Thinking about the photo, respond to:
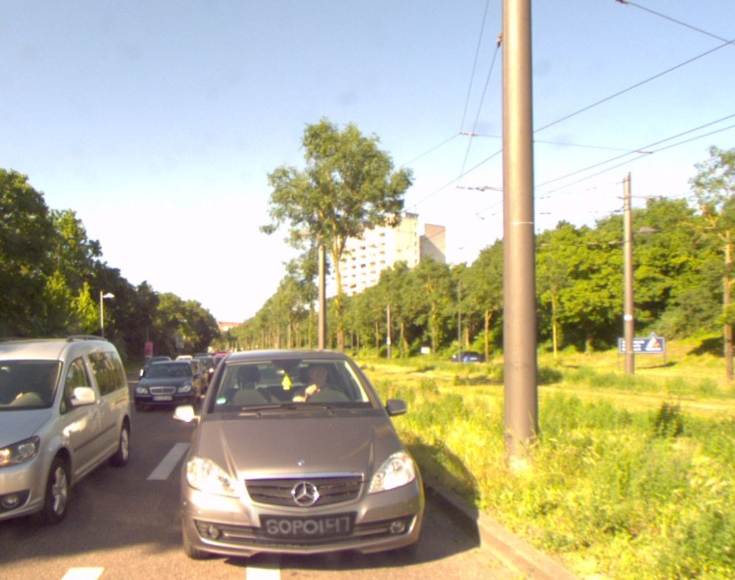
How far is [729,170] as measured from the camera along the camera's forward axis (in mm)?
22624

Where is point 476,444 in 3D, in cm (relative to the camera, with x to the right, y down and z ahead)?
(135, 211, 869)

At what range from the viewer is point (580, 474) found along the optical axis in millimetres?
6696

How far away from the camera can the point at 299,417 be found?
5.72 metres

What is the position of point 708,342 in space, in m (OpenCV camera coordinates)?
(21.68, 3.84, 47.23)

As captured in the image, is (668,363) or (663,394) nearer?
(663,394)

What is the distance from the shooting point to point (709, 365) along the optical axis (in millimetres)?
42347

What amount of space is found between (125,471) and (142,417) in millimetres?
8340

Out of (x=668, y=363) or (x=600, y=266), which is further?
(x=600, y=266)

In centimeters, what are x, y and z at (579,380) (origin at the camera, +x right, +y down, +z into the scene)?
(698, 328, 2363)

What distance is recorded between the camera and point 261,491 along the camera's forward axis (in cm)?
397

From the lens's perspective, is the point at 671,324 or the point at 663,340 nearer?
the point at 663,340

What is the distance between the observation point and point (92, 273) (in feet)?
180

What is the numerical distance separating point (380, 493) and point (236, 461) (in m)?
1.04

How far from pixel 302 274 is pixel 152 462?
23.6 meters

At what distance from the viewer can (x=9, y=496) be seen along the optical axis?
4.38 metres

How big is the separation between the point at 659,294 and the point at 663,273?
2.59 m

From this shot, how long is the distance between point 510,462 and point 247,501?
3.51 meters

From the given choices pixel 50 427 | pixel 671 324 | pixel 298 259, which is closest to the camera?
pixel 50 427

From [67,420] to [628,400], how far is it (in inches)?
650

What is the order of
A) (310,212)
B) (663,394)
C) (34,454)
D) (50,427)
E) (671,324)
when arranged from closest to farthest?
(34,454) < (50,427) < (310,212) < (663,394) < (671,324)

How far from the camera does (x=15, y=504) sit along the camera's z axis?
4451mm

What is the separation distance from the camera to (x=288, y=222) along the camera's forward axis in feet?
69.4
